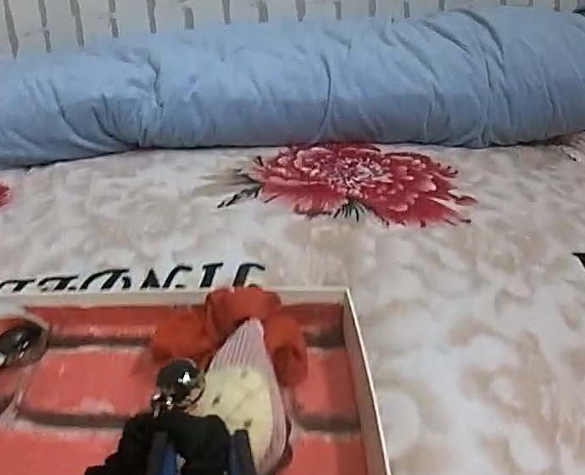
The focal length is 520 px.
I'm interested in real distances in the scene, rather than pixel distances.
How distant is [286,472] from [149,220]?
1.147 ft

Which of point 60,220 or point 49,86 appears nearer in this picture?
point 60,220

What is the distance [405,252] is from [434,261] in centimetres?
2.9

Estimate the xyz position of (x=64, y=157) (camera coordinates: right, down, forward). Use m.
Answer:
(-0.339, -0.129, 0.733)

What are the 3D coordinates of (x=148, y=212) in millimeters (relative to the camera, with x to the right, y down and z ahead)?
(-157, -29, 563)

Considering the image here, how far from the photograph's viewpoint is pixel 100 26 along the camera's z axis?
104.5 cm

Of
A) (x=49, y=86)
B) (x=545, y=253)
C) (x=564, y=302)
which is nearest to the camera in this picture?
(x=564, y=302)

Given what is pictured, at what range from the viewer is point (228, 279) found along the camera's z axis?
17.52 inches

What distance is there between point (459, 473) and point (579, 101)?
670 mm

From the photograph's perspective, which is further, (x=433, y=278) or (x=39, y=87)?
(x=39, y=87)

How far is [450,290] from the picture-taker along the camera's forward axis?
424mm

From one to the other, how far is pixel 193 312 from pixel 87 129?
18.63 inches

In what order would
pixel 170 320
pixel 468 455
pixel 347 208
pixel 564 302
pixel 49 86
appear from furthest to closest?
1. pixel 49 86
2. pixel 347 208
3. pixel 564 302
4. pixel 170 320
5. pixel 468 455

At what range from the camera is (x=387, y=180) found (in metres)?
0.635

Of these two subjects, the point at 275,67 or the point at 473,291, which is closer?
the point at 473,291

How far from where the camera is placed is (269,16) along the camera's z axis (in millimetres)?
1085

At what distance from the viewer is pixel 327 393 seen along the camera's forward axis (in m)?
0.326

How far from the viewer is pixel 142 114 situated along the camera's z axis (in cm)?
71.6

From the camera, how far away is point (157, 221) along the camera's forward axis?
542 mm

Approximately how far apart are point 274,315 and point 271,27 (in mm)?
664

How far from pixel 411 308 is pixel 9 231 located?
44.2 cm

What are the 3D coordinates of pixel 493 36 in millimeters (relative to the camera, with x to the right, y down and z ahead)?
(335, -331, 766)

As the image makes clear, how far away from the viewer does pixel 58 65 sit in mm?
759
